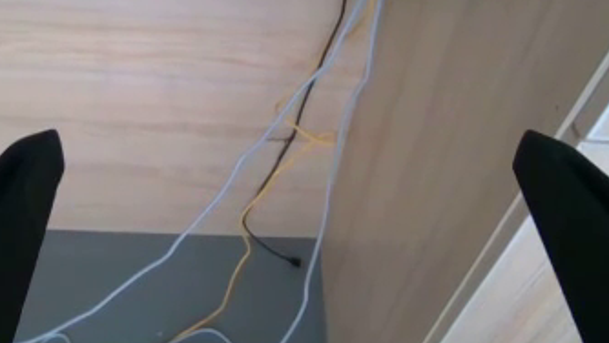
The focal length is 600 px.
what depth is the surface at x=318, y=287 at 51 inches.
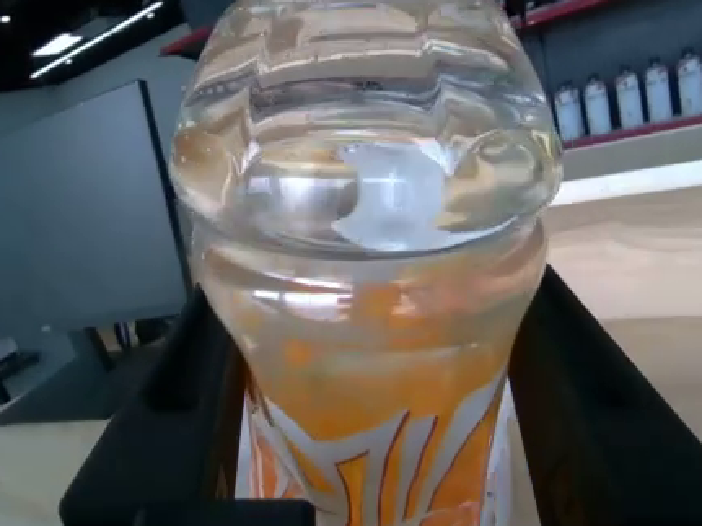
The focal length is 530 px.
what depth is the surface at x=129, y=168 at 26 inches.
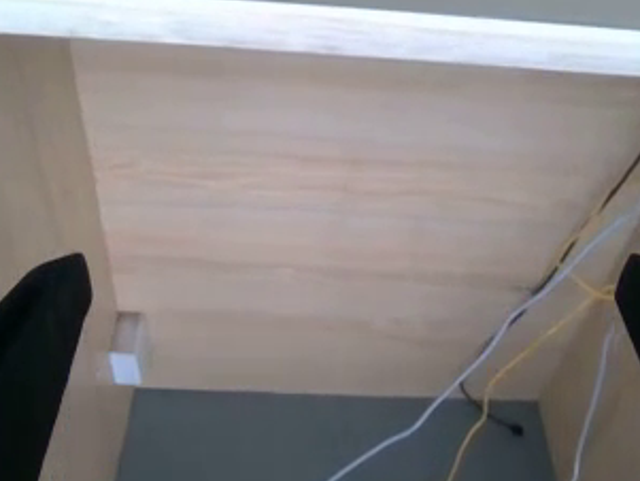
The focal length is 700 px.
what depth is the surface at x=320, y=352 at 49 inches.
